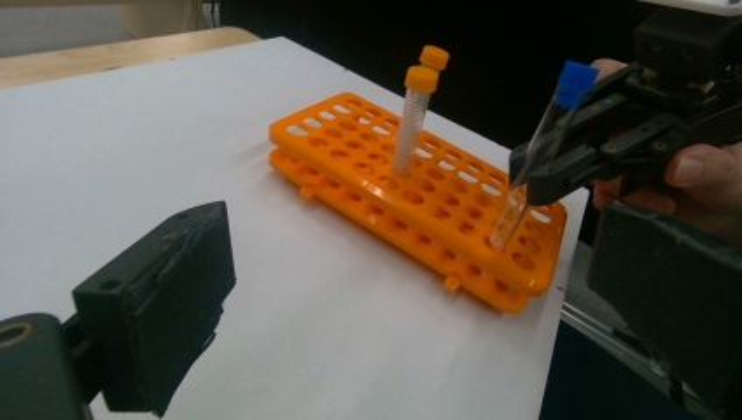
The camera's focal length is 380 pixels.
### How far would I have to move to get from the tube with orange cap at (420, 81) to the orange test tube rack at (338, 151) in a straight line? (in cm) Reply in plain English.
About 9.0 cm, straight-line.

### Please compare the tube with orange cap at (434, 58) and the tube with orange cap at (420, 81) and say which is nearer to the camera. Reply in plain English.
Looks like the tube with orange cap at (420, 81).

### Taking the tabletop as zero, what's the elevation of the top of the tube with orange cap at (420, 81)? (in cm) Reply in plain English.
Its top is 12.9 cm up.

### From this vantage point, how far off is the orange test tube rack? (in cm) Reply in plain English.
The depth is 30.9 cm.

